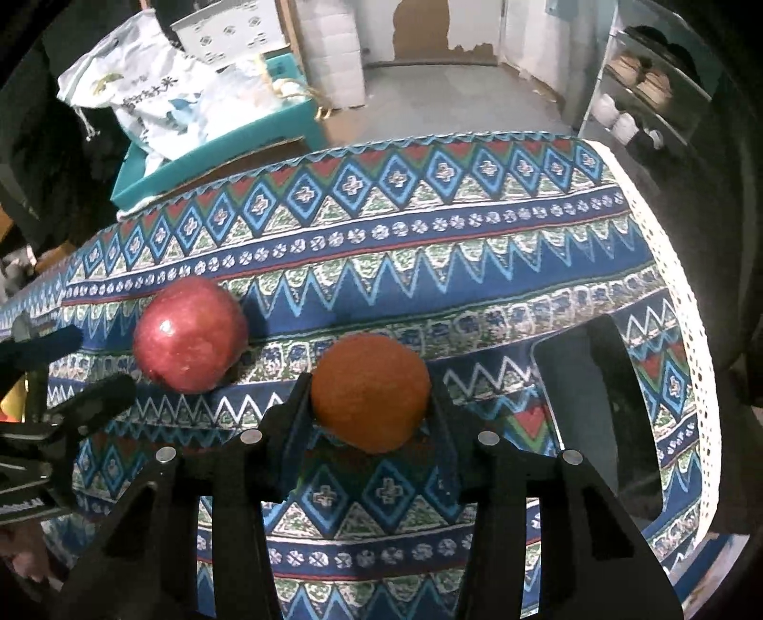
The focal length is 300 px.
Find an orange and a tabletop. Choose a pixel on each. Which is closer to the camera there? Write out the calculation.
Orange: at (371, 392), depth ≈ 9.0 cm
Tabletop: at (477, 267), depth ≈ 18.6 cm
Compare the depths: 9.0 < 18.6
Closer to the camera: orange
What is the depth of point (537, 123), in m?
0.820
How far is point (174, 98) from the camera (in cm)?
31.3
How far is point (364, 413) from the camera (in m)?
0.090
